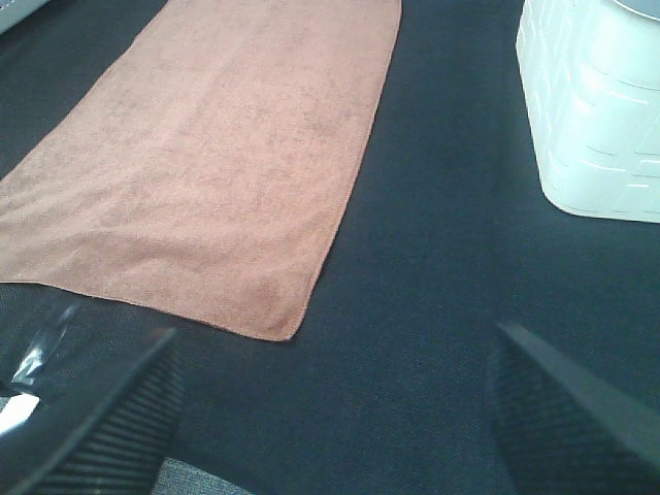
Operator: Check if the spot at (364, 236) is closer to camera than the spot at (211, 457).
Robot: No.
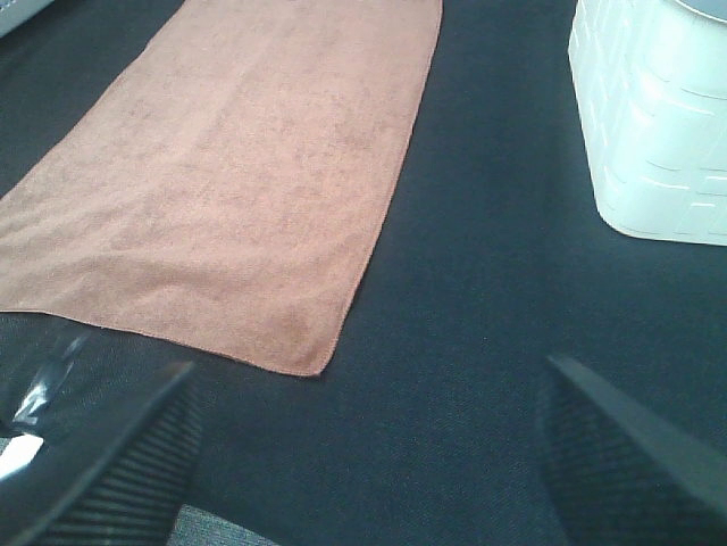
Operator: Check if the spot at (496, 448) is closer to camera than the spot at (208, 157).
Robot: Yes.
